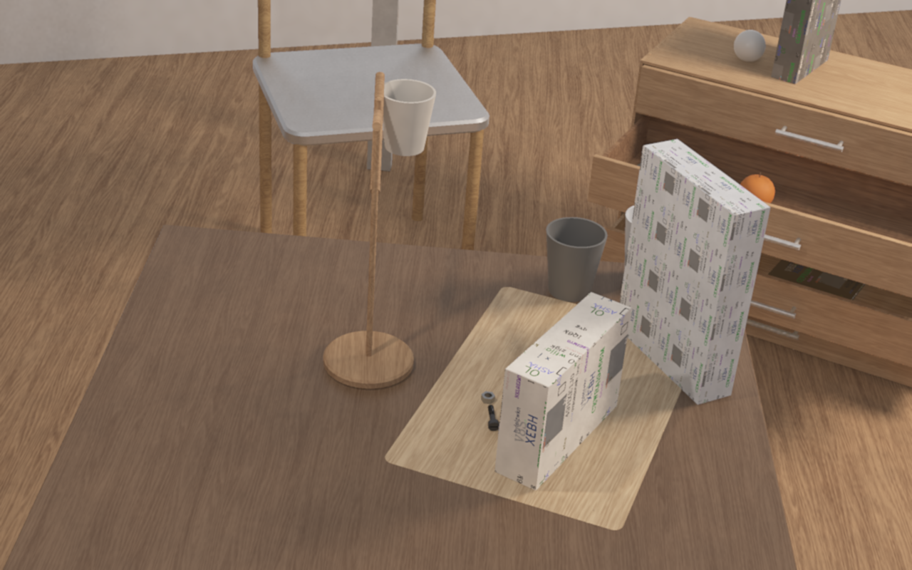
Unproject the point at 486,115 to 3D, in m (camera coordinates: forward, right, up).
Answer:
(2.955, 0.064, 0.356)

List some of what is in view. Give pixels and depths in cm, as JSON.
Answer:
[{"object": "cup", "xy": [573, 256], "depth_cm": 200.6}]

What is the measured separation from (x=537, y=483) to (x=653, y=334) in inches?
13.30

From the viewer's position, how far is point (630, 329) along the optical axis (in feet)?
6.484

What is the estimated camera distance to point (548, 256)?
2.044 meters

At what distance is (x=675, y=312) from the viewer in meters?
1.867

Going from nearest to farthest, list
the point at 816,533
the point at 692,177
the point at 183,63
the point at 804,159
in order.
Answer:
1. the point at 692,177
2. the point at 816,533
3. the point at 804,159
4. the point at 183,63

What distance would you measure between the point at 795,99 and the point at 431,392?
1331 mm

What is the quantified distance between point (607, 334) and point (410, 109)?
403 millimetres

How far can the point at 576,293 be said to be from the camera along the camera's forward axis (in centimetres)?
205.0

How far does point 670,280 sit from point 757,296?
3.766 ft

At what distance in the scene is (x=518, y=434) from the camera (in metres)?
1.671

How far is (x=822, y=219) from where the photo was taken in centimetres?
267.5

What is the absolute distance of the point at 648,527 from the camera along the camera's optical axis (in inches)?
65.10

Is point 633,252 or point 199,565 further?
point 633,252

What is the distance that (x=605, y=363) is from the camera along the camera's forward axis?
5.761 ft

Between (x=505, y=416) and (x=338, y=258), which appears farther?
(x=338, y=258)

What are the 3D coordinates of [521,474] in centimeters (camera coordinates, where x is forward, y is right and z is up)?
(169.7, 7.9, -22.8)
